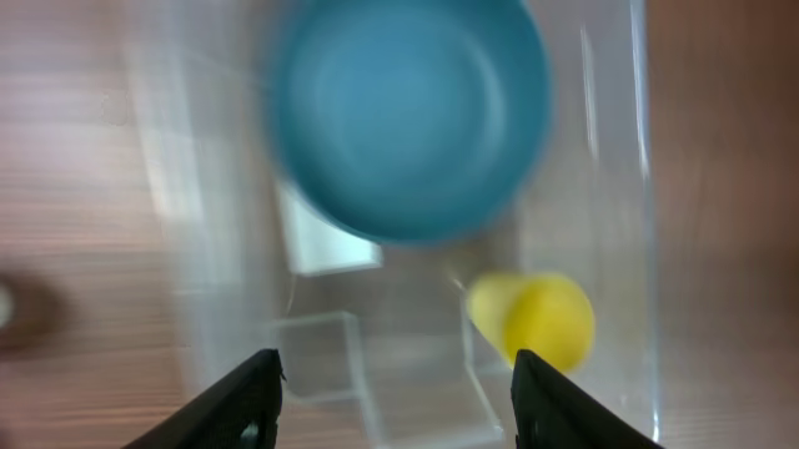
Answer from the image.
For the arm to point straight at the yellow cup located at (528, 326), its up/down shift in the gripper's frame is 10.4 cm down.
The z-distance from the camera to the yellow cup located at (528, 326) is 26.6 cm.
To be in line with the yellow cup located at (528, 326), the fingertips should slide 8.5 cm to the right.
